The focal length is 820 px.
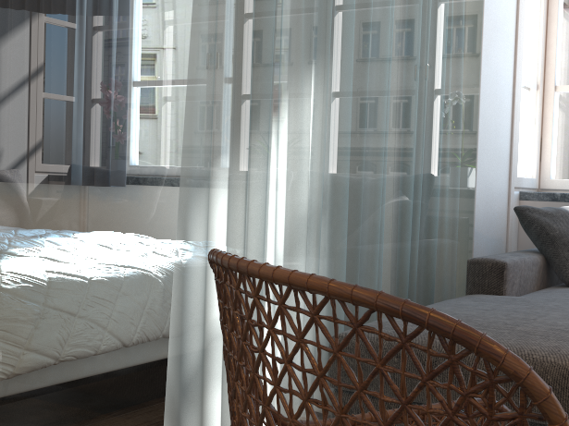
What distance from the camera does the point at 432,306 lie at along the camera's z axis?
2529mm

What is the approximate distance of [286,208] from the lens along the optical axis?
2320mm

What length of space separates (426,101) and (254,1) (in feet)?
3.67

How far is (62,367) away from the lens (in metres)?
1.68

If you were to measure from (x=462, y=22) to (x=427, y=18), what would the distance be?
344 mm

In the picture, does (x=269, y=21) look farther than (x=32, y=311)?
Yes

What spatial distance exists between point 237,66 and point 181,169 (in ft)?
1.10

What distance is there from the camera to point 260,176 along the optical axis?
2.21 metres

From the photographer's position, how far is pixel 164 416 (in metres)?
1.94

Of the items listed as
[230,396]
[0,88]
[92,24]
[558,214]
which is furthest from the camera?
[558,214]

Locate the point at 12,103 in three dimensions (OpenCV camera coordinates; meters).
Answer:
(-0.50, -0.20, 1.56)

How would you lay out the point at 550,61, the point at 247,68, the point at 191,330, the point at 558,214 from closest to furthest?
the point at 191,330
the point at 247,68
the point at 558,214
the point at 550,61

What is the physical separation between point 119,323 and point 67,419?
0.74 feet

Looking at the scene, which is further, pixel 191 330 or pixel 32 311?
pixel 191 330

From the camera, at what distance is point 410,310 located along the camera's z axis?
0.60m

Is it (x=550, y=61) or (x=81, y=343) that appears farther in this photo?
(x=550, y=61)

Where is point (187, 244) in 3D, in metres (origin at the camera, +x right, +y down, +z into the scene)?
(-0.23, 0.08, 1.98)

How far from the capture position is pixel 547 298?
9.04 feet

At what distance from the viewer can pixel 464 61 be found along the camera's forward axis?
11.1ft

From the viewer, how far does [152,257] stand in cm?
188

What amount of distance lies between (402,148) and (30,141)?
1.61m

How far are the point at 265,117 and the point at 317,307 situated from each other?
1.56 meters

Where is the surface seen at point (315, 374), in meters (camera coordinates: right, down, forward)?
(0.03, 0.14, 0.71)
